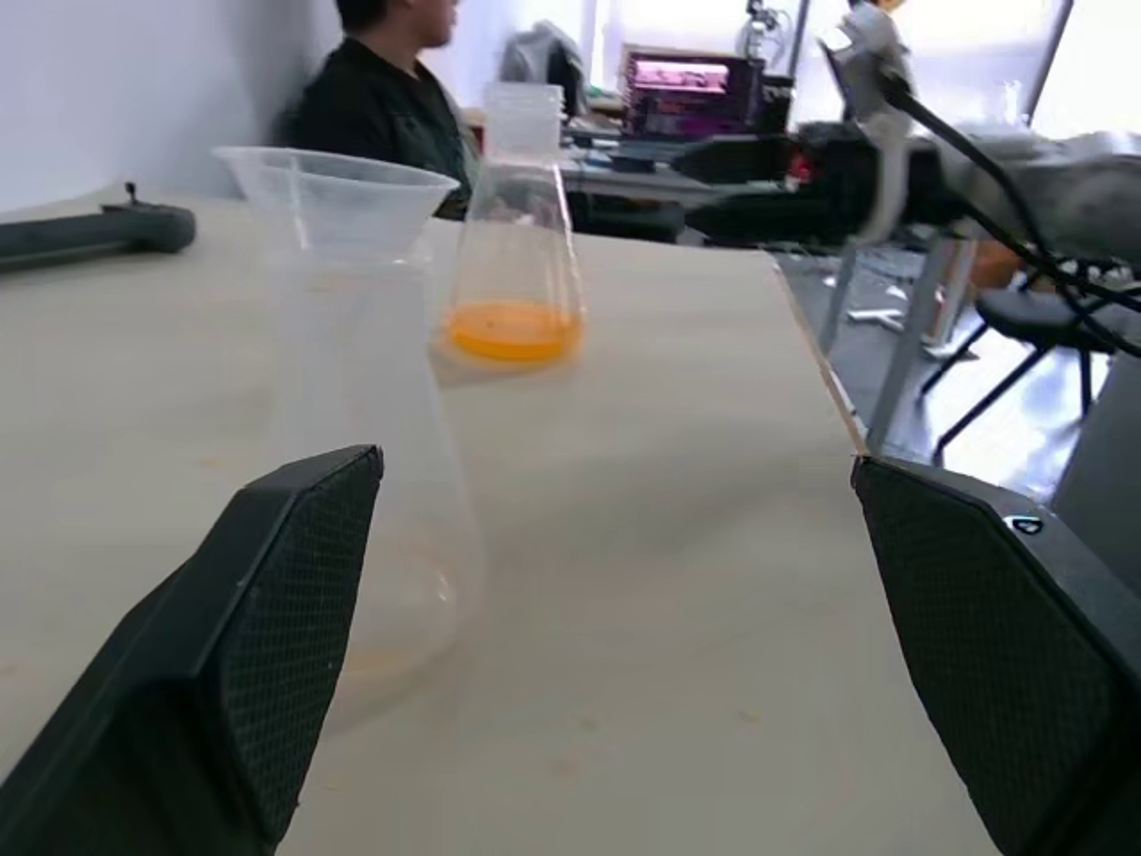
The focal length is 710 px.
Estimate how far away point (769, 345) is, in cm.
52.9
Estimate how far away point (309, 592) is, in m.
0.075
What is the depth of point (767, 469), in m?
0.355
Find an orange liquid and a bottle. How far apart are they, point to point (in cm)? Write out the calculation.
Orange liquid: pixel (512, 330), depth ≈ 43.7 cm
Bottle: pixel (508, 239), depth ≈ 41.3 cm
Offset across the image ≈ 5.0 cm
Depth offset = 43.7 - 41.3 = 2.4 cm
Straight-line distance = √(offset across the image² + depth offset²) = √(5.0² + 2.4²) = 5.5 cm
